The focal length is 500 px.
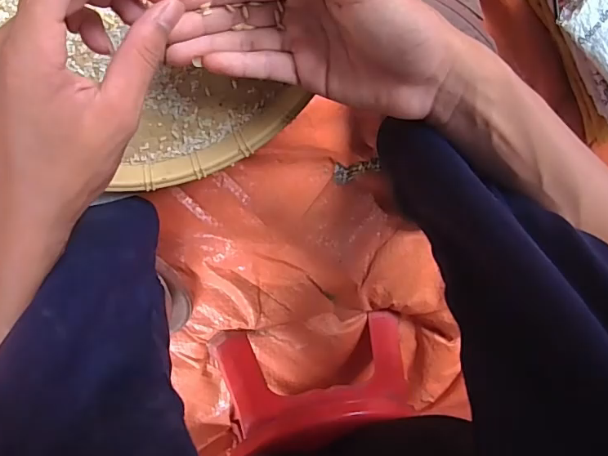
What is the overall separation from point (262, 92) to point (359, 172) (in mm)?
156

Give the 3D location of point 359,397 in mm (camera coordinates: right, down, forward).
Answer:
(58, 171, 487)

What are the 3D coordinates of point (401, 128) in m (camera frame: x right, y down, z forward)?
(0.058, -0.058, 0.290)

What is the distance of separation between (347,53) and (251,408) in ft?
1.139

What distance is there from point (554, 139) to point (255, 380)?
0.354 metres

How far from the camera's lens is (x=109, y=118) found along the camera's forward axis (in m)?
0.195

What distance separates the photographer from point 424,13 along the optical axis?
224 millimetres

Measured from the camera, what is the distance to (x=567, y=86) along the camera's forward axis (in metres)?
0.450

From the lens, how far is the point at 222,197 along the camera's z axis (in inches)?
16.57

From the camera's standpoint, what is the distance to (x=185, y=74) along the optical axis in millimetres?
300

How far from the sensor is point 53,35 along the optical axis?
0.534 ft

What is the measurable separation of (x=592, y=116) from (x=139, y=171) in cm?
44.6

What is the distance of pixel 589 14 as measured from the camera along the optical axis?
0.294m

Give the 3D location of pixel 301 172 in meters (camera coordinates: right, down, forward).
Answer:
(-0.002, -0.047, 0.431)

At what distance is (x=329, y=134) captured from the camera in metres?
0.404

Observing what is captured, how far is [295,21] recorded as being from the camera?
267mm

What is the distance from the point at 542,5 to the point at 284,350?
0.438 meters
